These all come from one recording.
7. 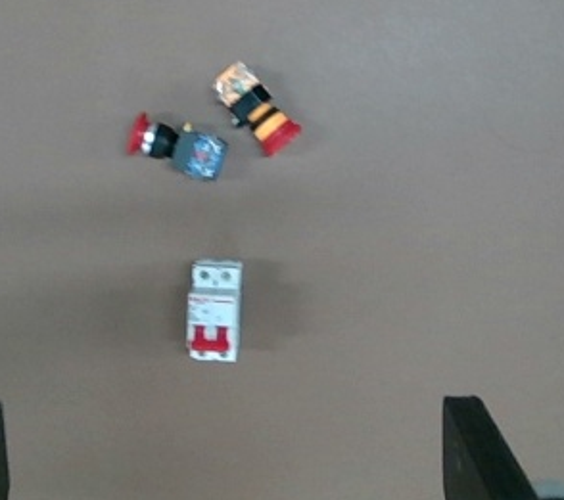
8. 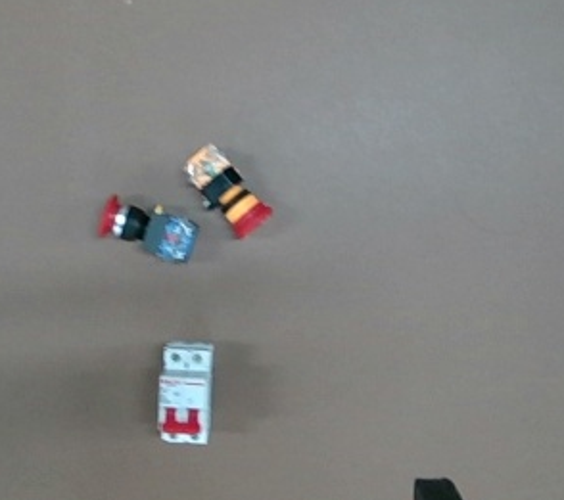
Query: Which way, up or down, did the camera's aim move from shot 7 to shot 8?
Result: Up.
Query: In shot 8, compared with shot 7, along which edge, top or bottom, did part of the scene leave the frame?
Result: Bottom.
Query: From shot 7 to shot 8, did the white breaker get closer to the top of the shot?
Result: No.
